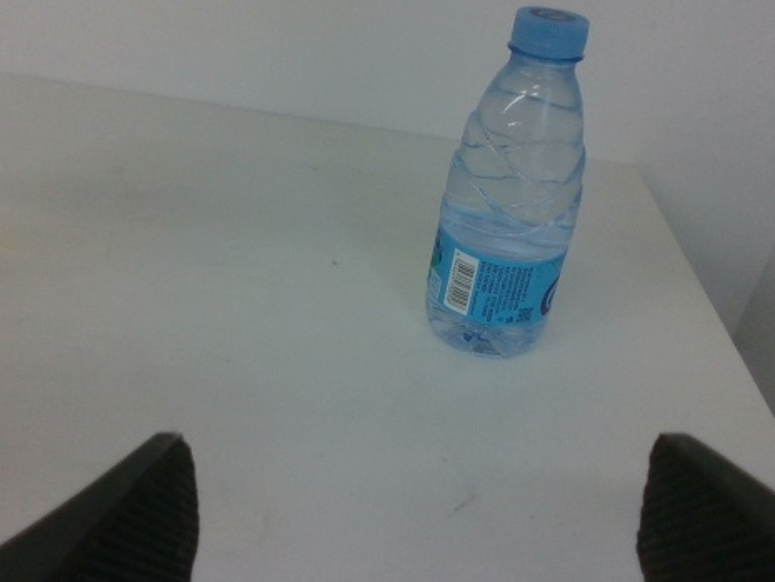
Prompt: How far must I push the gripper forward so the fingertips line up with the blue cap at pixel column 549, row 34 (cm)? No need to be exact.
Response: 22 cm.

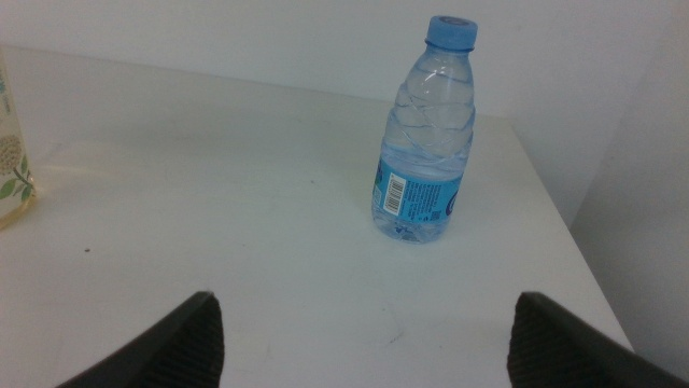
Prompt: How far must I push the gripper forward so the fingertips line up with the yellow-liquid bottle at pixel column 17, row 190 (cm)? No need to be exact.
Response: 22 cm.

